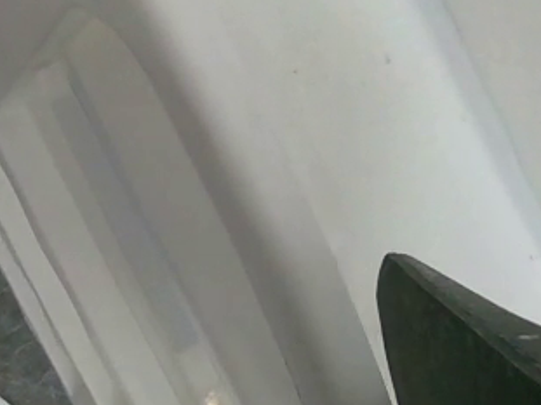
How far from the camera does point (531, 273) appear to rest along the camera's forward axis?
0.629 ft

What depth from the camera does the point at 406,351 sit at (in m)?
0.135

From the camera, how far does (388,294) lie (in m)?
0.147

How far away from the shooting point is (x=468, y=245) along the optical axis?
0.184 m
